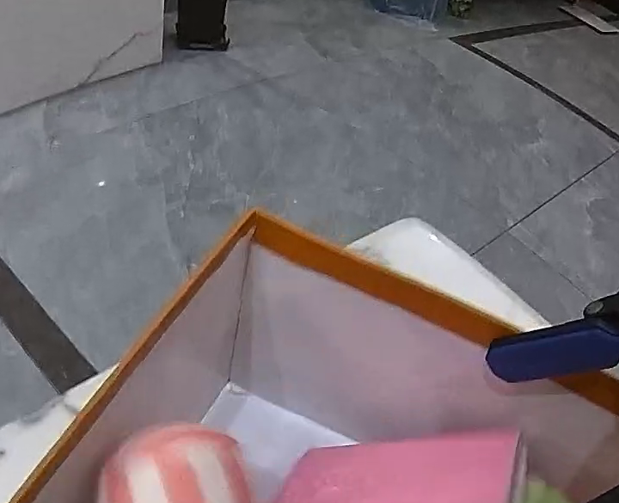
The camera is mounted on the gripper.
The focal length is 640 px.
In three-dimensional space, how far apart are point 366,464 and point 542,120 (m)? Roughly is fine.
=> 1.6 meters
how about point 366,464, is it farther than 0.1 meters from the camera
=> yes
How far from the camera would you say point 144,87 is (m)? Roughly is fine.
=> 1.4 meters
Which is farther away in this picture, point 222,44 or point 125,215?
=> point 222,44
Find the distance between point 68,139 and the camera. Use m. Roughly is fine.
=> 1.2 meters
